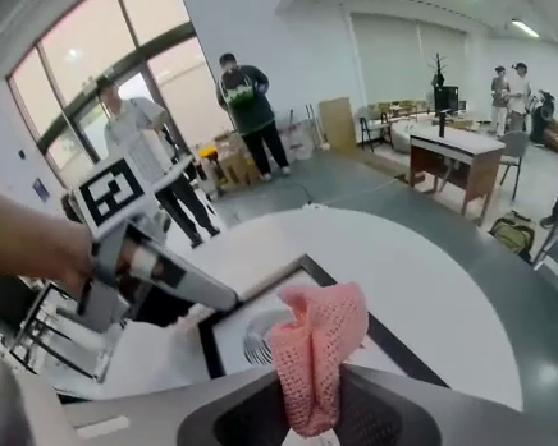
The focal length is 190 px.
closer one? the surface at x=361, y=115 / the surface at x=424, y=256 Between the surface at x=361, y=115 and the surface at x=424, y=256, the one more in the foreground is the surface at x=424, y=256.
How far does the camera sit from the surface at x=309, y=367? The surface at x=309, y=367 lies at roughly 6.7 centimetres from the camera.
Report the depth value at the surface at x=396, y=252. Seen from the camera, the surface at x=396, y=252 lies at a depth of 20.2 centimetres.
